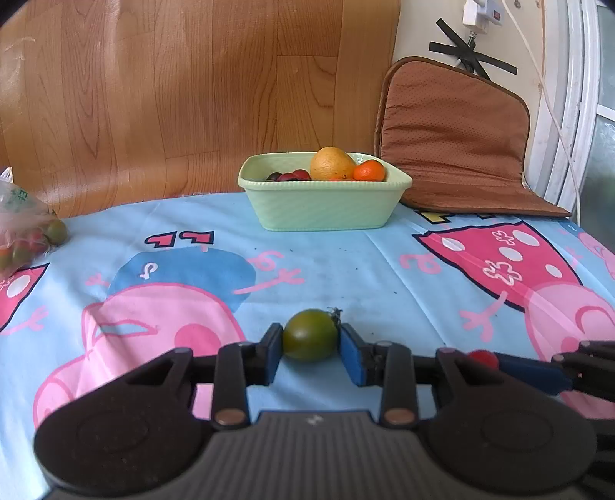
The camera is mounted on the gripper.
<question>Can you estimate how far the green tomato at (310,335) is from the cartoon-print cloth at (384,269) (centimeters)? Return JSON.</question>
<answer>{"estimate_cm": 11.1}</answer>
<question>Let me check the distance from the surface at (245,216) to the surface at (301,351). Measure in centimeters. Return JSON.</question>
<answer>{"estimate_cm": 20.5}</answer>
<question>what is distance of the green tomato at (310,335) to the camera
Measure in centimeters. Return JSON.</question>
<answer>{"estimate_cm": 13.5}</answer>
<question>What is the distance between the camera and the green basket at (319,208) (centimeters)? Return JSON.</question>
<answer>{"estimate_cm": 25.6}</answer>
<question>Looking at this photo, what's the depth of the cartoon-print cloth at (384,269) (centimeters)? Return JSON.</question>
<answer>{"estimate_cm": 22.5}</answer>
